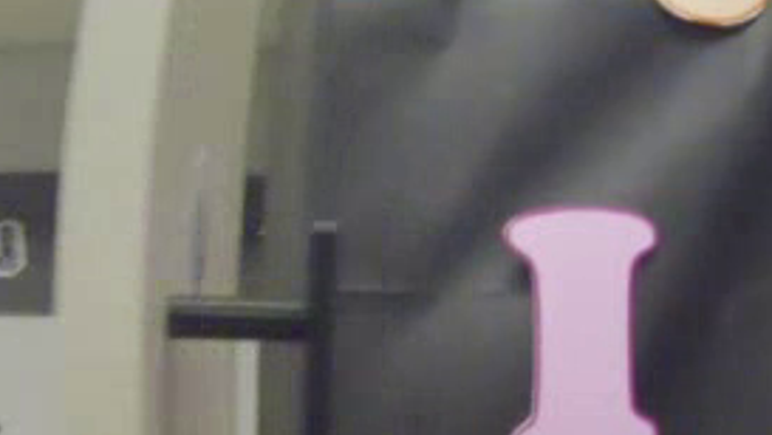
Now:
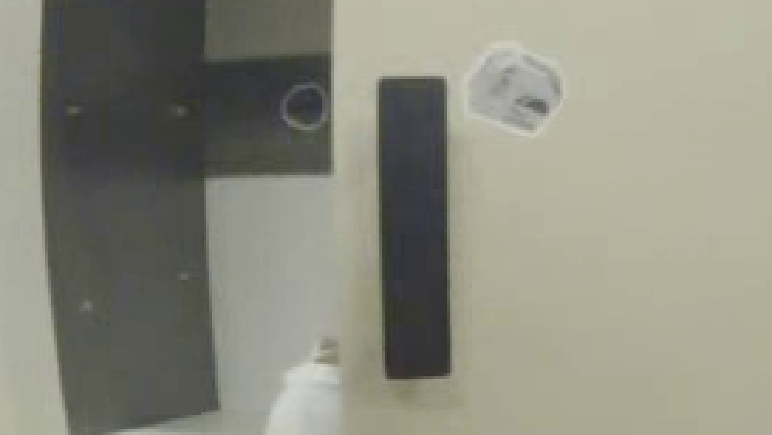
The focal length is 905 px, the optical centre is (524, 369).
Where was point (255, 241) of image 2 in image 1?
out of view
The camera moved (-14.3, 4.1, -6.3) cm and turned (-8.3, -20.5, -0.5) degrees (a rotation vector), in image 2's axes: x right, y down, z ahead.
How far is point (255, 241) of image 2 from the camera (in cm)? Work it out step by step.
Same point in image 1: out of view, so can't triangulate
Depth ≈ 82.1 cm
